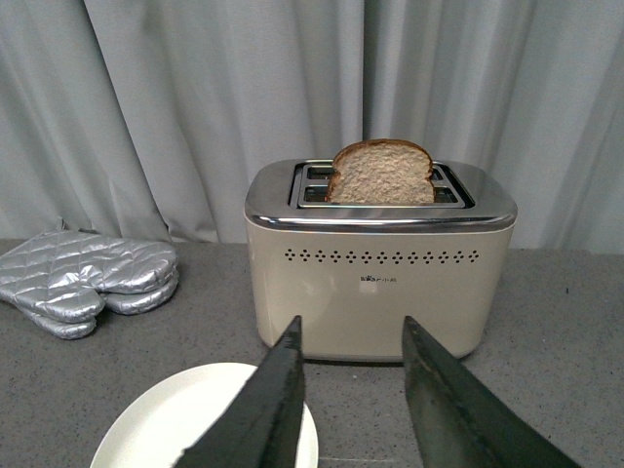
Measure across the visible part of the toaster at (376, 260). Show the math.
Physical size ≈ 22.9 cm
Edge pixels: (249, 259), (504, 262)
Size in the image = √((504 - 249)² + (262 - 259)²) = 255 px
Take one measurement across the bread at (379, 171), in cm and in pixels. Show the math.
Physical size ≈ 8.5 cm
Edge pixels: (335, 171), (431, 173)
Size in the image = √((431 - 335)² + (173 - 171)²) = 96 px
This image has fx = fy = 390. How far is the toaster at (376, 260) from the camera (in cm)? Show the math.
Depth = focal length · physical size / size in the image = 390 · 22.9 / 255 = 35.0 cm
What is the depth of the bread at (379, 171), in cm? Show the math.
Depth = focal length · physical size / size in the image = 390 · 8.5 / 96 = 34.5 cm
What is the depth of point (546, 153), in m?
0.544
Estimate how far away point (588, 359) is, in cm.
42.0
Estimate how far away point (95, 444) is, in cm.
34.5
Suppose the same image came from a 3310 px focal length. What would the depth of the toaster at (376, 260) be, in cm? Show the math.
Depth = focal length · physical size / size in the image = 3310 · 22.9 / 255 = 297.3 cm
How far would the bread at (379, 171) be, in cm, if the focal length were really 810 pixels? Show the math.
Depth = focal length · physical size / size in the image = 810 · 8.5 / 96 = 71.7 cm
